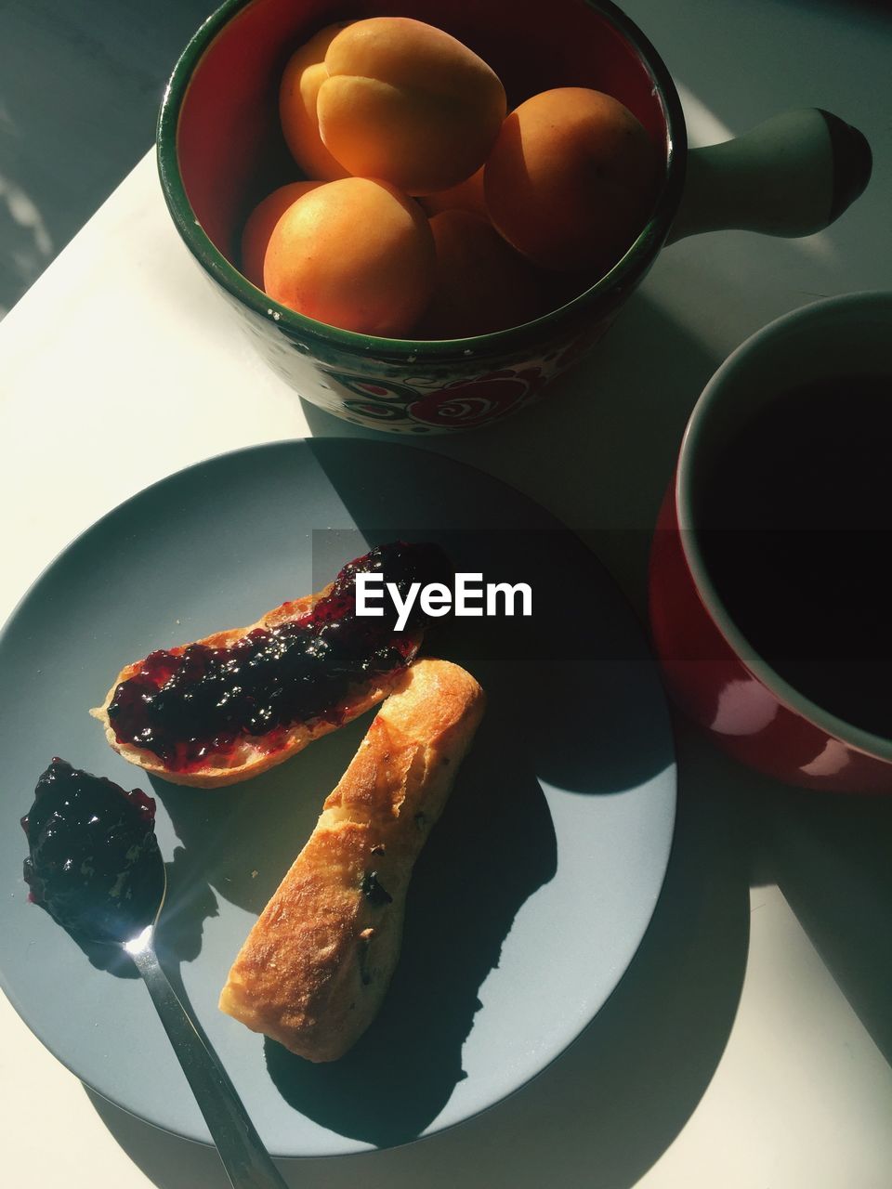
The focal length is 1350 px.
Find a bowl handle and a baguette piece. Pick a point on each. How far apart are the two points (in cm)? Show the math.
Bowl handle: pixel (776, 176), depth ≈ 36.7 cm
Baguette piece: pixel (356, 874), depth ≈ 39.2 cm
Difference in the image plane ≈ 22.7 cm
Depth difference = 39.2 - 36.7 = 2.5 cm
Straight-line distance = √(difference in the image plane² + depth difference²) = √(22.7² + 2.5²) = 22.8 cm
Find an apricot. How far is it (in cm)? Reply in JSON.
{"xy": [407, 105], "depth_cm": 35.5}
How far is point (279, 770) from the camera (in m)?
0.415
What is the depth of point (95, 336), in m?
0.465
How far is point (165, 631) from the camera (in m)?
0.428
